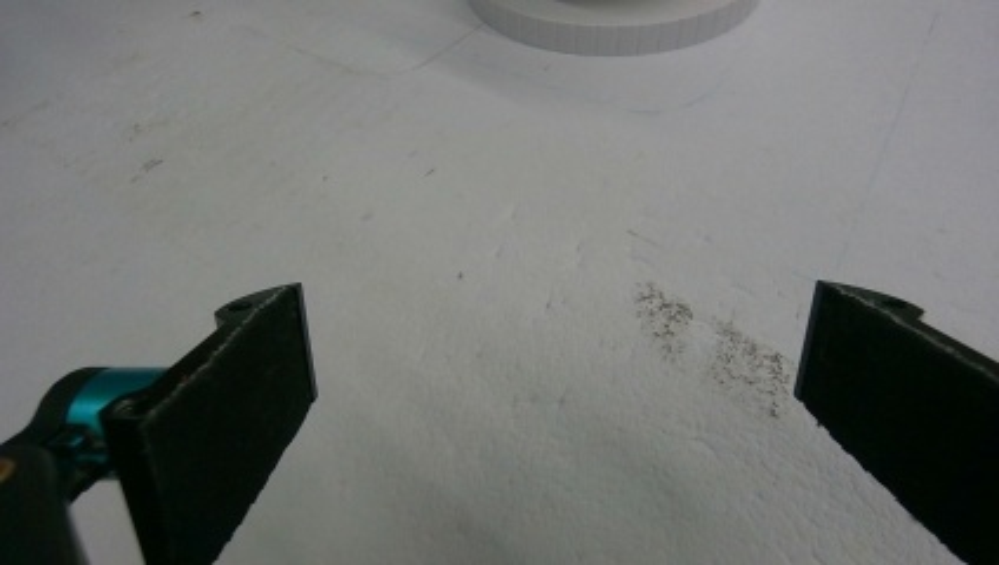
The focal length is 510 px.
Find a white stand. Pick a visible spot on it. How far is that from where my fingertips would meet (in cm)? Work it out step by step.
Where the fingertips would meet: pixel (539, 311), depth ≈ 11.2 cm
White stand: pixel (571, 27), depth ≈ 24.8 cm
Ahead = object depth - fingertip depth = 24.8 - 11.2 = 13.6 cm
Right of the fingertips ≈ 2.6 cm
Down from the fingertips ≈ -13.0 cm
Total distance = √(ahead² + right² + down²) = √(13.6² + 2.6² + (-13.0)²) = 19.0 cm
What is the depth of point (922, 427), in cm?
6.9
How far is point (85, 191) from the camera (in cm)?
21.8
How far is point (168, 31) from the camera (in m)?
0.300
